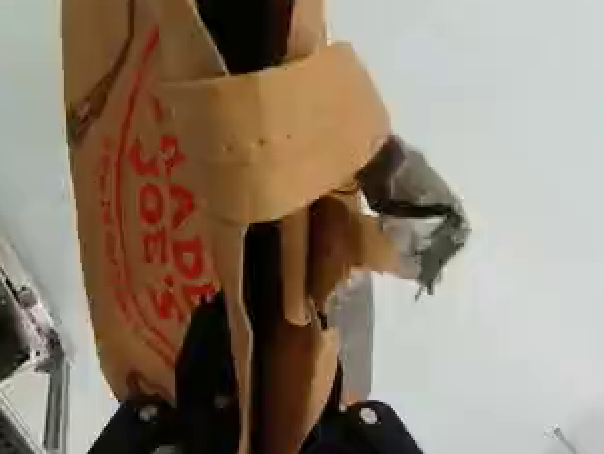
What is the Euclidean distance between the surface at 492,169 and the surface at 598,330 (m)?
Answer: 0.609 m
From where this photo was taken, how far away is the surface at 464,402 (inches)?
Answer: 45.7 in
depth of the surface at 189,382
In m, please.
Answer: 0.125 m
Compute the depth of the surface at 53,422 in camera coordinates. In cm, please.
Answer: 51.6 cm
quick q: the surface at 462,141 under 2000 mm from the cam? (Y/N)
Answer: Y
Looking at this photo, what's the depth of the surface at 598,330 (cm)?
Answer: 126.7 cm
